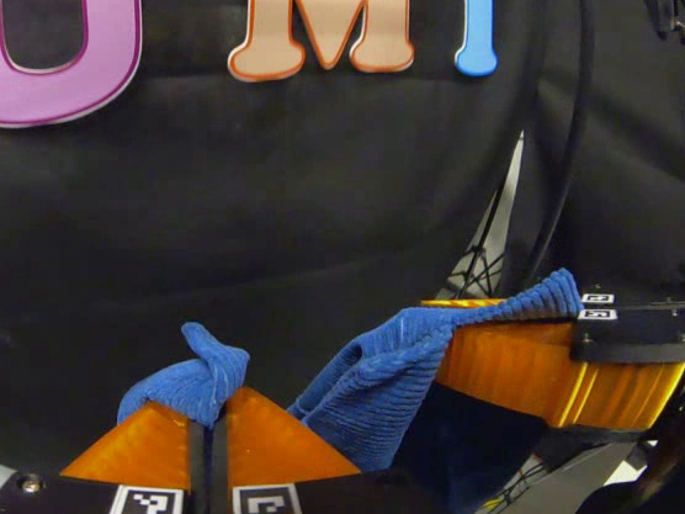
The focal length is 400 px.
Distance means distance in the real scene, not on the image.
I want to know how far point (373, 197) is from point (243, 419). Roughly is fine. Answer in a sentence.
=> Point (373, 197) and point (243, 419) are 549 mm apart.
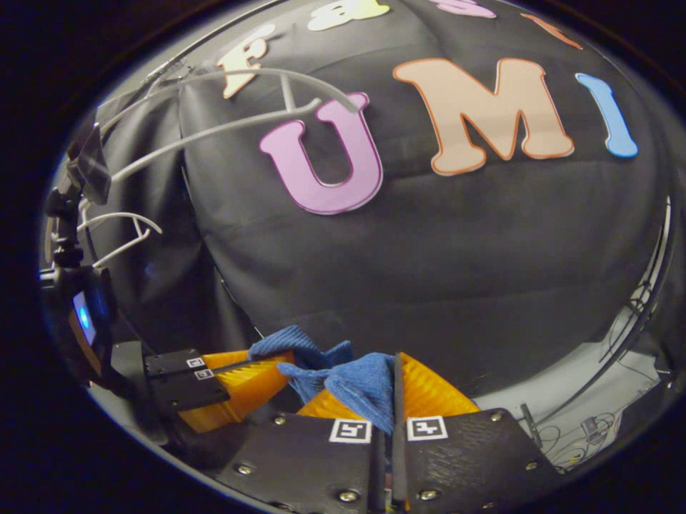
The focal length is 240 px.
I want to know how far point (361, 183) is from point (321, 403). Roughly is fine. Answer in a sentence.
=> Point (361, 183) and point (321, 403) are 467 mm apart.
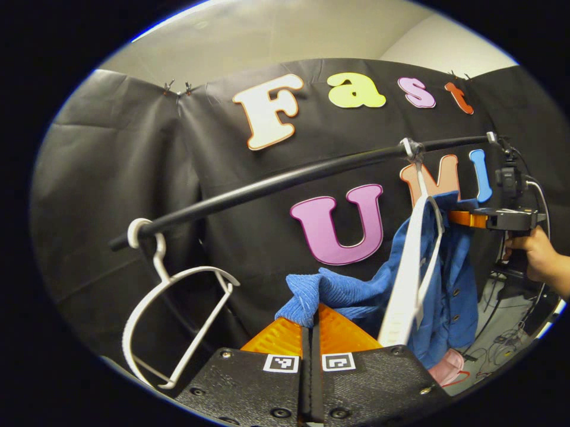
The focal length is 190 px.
I want to know how far point (385, 138) is from point (258, 183). Roughly is fine. Answer in a sentence.
=> Point (385, 138) and point (258, 183) are 589 mm apart.
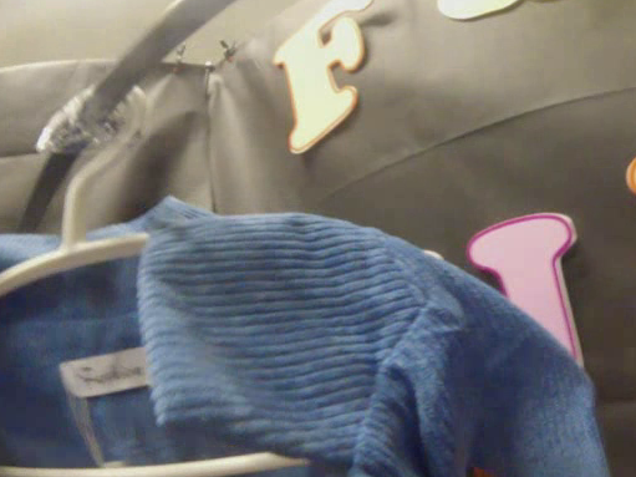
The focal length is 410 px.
I want to know how far point (303, 199) is from point (486, 204). Roughly is fine. Answer in a sentence.
=> Point (303, 199) and point (486, 204) are 308 mm apart.
